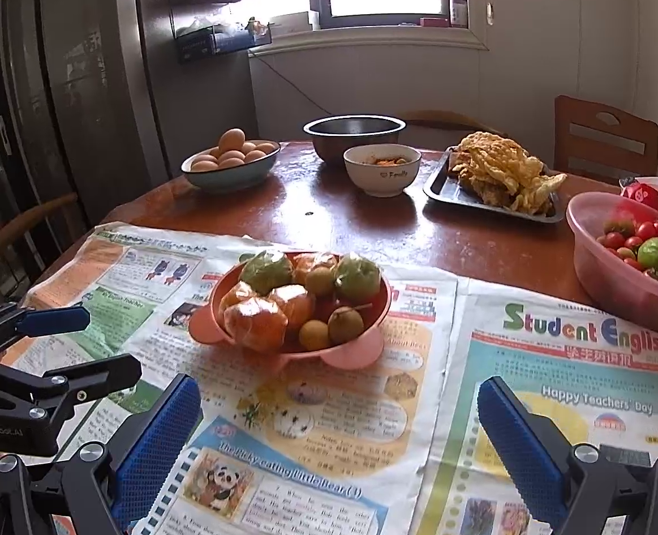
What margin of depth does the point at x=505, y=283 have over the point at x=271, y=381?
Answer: 0.070 m.
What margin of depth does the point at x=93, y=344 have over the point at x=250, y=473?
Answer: 0.101 m.
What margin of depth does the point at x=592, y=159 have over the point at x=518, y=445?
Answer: 0.760 m.
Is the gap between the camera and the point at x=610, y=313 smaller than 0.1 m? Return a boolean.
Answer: False
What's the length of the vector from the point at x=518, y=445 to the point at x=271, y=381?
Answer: 0.202 m.
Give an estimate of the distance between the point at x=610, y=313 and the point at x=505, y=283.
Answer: 0.120 m.
